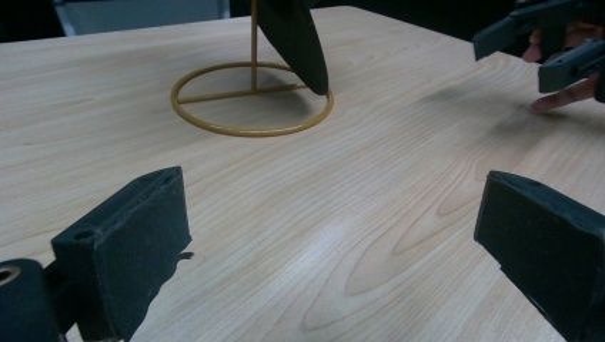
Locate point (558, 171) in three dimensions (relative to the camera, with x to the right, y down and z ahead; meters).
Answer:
(0.211, 0.000, 0.253)

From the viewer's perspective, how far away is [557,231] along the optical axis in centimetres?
6.3

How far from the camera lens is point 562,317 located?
6.3 centimetres

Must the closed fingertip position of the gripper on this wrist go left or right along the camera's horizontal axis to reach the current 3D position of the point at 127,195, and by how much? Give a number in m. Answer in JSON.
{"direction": "left", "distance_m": 0.051}

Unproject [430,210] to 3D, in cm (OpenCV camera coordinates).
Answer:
(8.5, 2.6, 20.6)

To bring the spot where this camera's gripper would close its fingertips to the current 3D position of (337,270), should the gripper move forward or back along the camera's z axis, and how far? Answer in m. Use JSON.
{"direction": "forward", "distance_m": 0.051}

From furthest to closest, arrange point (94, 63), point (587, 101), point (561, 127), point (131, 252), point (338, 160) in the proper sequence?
point (587, 101)
point (94, 63)
point (561, 127)
point (338, 160)
point (131, 252)

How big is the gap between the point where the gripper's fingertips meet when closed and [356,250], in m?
0.075

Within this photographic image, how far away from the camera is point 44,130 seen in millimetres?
241

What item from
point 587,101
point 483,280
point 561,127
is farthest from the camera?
point 587,101

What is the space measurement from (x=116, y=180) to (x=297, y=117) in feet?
0.506

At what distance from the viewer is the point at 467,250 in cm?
18.2

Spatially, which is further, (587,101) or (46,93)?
(587,101)

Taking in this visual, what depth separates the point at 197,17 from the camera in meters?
1.697

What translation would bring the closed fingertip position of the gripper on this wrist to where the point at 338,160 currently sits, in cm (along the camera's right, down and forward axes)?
(1.8, -1.6, 12.7)

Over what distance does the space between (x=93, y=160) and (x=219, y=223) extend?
11.1 cm

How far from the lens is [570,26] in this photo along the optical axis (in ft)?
0.919

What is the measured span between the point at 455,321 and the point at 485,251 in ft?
0.179

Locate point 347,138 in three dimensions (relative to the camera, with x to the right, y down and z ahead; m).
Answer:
(0.038, -0.028, 0.265)

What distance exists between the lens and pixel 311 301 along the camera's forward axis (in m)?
0.150

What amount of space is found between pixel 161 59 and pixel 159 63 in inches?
0.55

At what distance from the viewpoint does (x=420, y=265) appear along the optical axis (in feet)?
0.560

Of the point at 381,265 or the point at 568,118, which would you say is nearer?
the point at 381,265

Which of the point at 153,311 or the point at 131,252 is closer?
the point at 131,252

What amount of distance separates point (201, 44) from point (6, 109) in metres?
0.231

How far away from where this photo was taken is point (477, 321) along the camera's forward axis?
0.148 meters

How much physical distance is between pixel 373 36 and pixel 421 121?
288mm
